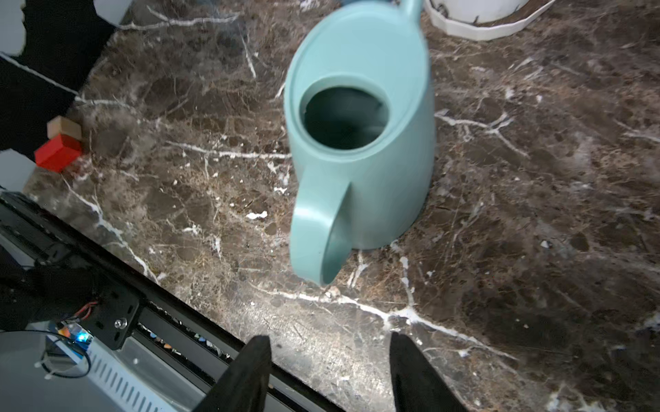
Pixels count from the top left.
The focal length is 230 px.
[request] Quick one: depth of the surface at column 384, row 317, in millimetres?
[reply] It's about 252mm away.
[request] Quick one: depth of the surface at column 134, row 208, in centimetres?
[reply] 35.8cm from the camera.
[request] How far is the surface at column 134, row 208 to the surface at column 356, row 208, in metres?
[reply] Around 0.376m, point to point.
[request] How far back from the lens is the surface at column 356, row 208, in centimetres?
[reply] 16.0cm, roughly.
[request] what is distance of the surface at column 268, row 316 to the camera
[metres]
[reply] It's 0.279m away.
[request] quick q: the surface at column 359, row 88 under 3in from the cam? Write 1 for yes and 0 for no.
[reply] 0
